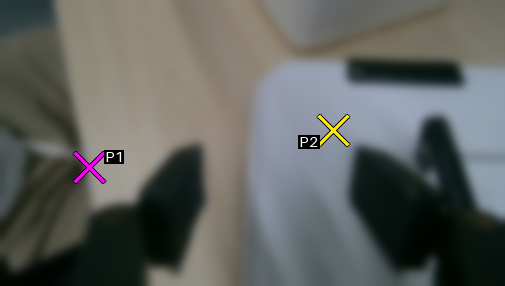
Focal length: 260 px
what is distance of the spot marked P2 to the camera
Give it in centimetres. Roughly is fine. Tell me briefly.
Estimated at 14 centimetres.
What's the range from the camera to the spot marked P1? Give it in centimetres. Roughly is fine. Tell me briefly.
Approximately 16 centimetres.
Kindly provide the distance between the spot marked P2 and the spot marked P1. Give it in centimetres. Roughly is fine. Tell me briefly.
Close to 15 centimetres.
